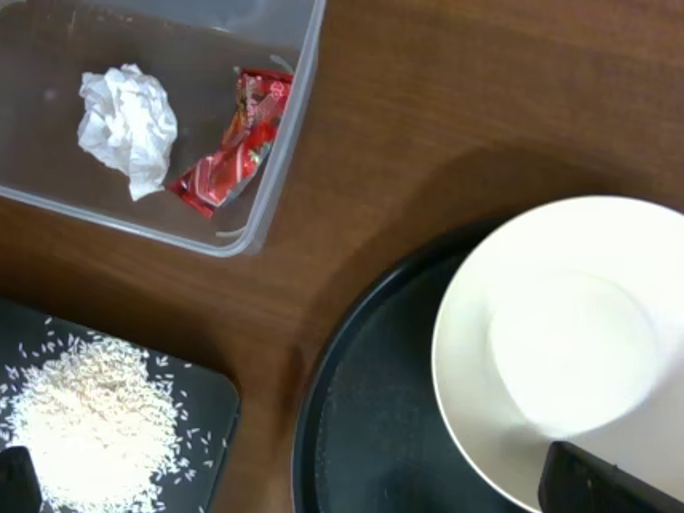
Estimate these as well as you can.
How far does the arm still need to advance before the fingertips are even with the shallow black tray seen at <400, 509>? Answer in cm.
Around 19.3cm.

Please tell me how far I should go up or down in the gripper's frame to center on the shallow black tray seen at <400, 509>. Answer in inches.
9.1in down.

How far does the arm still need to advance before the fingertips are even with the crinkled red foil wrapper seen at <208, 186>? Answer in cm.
Around 29.4cm.

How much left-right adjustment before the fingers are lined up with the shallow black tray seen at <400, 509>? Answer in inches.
3.0in to the right.

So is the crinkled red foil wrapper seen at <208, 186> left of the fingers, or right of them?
Left.

